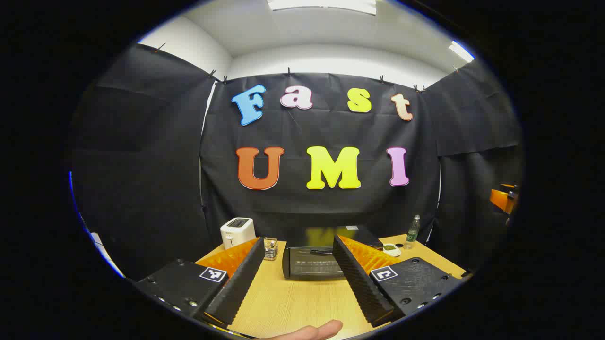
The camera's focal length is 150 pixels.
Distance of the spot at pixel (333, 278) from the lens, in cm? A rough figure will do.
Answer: 40 centimeters.
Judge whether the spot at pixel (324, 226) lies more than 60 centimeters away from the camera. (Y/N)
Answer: Y.
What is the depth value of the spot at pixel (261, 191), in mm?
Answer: 849 millimeters.
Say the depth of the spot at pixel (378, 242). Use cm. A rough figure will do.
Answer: 38 centimeters.
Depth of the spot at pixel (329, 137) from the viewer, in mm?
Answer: 865 millimeters.
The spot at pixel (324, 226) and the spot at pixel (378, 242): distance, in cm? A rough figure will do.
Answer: 49 centimeters.
